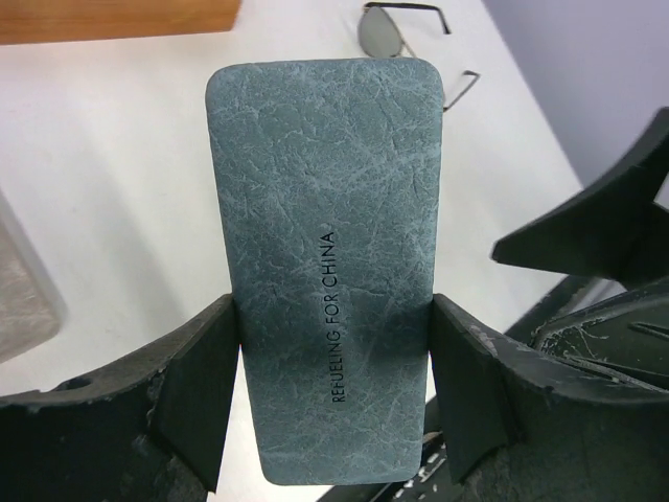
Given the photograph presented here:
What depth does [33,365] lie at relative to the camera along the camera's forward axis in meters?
0.257

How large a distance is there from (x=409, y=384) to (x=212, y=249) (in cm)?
23.2

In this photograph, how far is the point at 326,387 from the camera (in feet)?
0.460

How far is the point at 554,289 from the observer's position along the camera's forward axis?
0.526m

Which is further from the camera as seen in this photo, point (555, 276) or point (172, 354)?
point (555, 276)

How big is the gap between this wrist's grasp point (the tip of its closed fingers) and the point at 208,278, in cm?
20.1

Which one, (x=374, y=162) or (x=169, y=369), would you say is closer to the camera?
(x=169, y=369)

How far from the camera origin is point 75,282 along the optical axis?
0.279 m

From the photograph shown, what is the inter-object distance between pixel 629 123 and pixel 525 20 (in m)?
0.227

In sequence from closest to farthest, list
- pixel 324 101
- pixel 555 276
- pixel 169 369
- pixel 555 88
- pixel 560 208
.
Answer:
pixel 169 369 < pixel 324 101 < pixel 560 208 < pixel 555 276 < pixel 555 88

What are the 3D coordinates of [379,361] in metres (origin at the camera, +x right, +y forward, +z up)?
(0.013, 0.137, -0.037)

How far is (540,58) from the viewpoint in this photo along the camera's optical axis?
644 mm

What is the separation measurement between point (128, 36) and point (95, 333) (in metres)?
0.247

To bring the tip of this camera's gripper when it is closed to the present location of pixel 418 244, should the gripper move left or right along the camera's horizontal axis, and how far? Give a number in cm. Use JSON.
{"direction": "right", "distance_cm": 2.6}

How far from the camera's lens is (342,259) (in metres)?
0.125

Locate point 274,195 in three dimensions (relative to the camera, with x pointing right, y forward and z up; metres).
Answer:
(-0.019, 0.118, 0.016)

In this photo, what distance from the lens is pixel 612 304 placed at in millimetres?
156

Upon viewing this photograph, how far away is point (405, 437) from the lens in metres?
0.150

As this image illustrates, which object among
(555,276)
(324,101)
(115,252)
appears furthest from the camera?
(555,276)

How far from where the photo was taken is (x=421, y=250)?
125 mm

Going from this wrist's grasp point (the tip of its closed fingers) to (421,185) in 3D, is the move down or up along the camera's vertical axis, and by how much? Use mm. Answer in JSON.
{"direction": "up", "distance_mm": 38}

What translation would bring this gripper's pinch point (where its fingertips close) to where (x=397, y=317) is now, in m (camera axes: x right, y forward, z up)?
(0.021, -0.017, -0.003)

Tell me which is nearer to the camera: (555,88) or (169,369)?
(169,369)

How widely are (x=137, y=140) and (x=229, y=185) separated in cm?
25.5

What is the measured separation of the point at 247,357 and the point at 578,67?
2.261ft

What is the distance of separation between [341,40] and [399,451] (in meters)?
0.441

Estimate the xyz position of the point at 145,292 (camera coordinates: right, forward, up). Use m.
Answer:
(-0.143, 0.298, -0.031)
